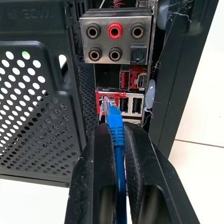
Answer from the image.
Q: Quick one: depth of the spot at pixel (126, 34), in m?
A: 0.095 m.
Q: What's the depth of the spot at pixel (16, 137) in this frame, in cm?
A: 15.9 cm.
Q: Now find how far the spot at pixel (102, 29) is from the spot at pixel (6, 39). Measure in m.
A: 0.053 m.
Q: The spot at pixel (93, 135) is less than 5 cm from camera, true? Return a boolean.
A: False
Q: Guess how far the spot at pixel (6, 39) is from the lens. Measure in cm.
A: 9.7 cm.
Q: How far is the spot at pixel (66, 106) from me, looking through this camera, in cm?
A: 12.5 cm.
